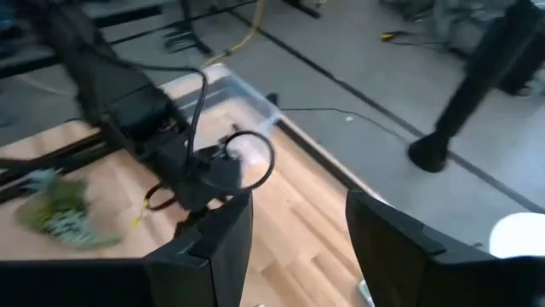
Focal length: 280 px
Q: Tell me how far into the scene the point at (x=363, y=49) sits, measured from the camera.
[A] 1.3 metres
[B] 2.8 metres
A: B
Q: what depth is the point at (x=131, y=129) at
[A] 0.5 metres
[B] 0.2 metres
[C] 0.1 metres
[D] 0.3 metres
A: D
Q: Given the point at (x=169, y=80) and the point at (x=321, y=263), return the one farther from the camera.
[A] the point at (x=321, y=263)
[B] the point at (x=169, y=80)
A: B
